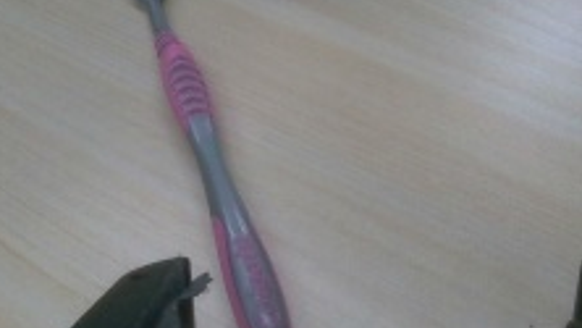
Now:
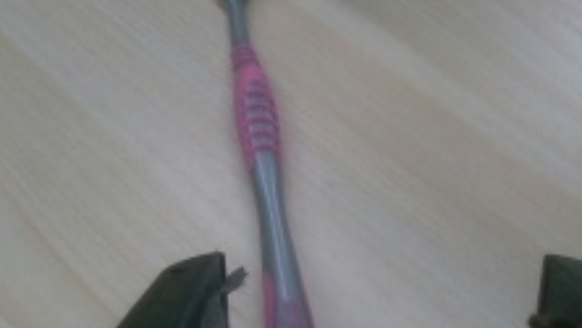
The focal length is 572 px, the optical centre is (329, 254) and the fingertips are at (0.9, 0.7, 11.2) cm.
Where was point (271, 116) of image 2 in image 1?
[199, 84]
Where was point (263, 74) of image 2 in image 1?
[186, 52]
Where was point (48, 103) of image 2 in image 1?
out of view
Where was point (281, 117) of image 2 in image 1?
[210, 87]
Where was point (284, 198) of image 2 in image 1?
[223, 156]
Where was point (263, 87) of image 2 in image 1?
[187, 61]
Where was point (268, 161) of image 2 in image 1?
[202, 122]
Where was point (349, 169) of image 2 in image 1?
[284, 122]
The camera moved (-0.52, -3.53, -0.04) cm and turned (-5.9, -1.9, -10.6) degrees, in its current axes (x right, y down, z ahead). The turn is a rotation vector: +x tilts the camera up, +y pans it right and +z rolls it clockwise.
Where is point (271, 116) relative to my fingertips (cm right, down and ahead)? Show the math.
Same point in image 1: (199, 84)
Lens distortion: small
With the camera's turn undone = (199, 84) rotated by (5.9, 1.9, 10.6) degrees = (254, -1)
Shift in y = -1 - 116 = -117 px
Pixels from centre = -1 - 254 = -255 px
Depth = (focal length · move down - pixels from centre · move ahead) / shift = (572 · (-3.53) - (-255) · (-0.04)) / (-117) = (-2019.16 - 10.2) / (-117) = -2029.36 / (-117) = 17.3 cm
Right of the camera = (x - centre x) · depth / focal length = (271 - 329) · 17.3 / 572 = -1.8 cm
Down from the camera = (y - centre y) · depth / focal length = (116 - 254) · 17.3 / 572 = -4.2 cm
From the fingertips = (right, down, depth) - fingertips = (-1.8, -4.2, 17.3) - (0.9, 0.7, 11.2) = (-2.7, -4.9, 6.1) cm
Between the fingers? no
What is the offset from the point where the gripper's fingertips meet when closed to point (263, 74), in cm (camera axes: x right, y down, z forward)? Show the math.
Same point in image 1: (186, 52)
Lens distortion: small
With the camera's turn undone = (186, 52) rotated by (5.9, 1.9, 10.6) degrees = (246, -38)
Shift in y = -38 - 74 = -112 px
Pixels from centre = -38 - 254 = -292 px
Depth = (focal length · move down - pixels from centre · move ahead) / shift = (572 · (-3.53) - (-292) · (-0.04)) / (-112) = (-2019.16 - 11.68) / (-112) = -2030.84 / (-112) = 18.1 cm
Right of the camera = (x - centre x) · depth / focal length = (263 - 329) · 18.1 / 572 = -2.1 cm
Down from the camera = (y - centre y) · depth / focal length = (74 - 254) · 18.1 / 572 = -5.7 cm
From the fingertips = (right, down, depth) - fingertips = (-2.1, -5.7, 18.1) - (0.9, 0.7, 11.2) = (-3.0, -6.4, 6.9) cm
Between the fingers? no
